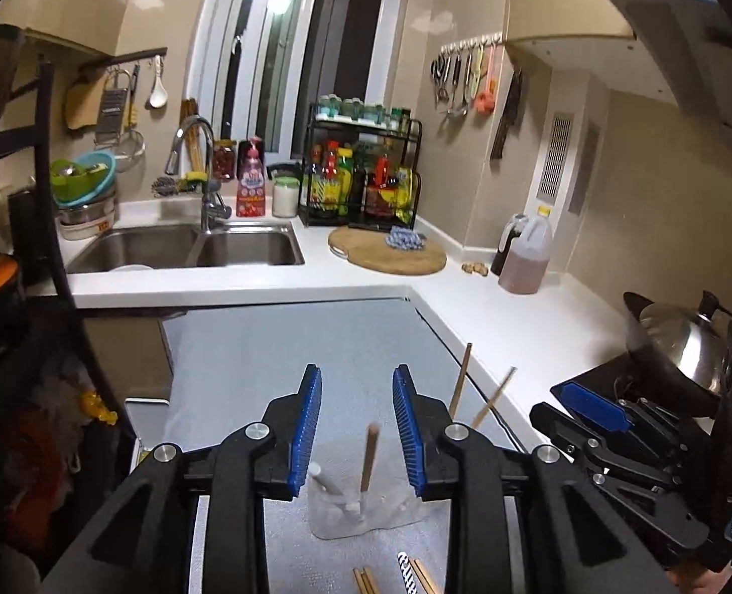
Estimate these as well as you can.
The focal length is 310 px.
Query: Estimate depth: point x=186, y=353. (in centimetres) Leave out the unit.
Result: 47.4
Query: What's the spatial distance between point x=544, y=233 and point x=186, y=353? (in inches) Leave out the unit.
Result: 34.7
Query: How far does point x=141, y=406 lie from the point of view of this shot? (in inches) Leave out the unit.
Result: 25.2
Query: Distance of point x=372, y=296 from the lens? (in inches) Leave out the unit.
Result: 28.3
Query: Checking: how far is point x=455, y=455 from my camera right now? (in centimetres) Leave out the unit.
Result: 7.0
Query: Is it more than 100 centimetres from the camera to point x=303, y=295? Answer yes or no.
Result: no
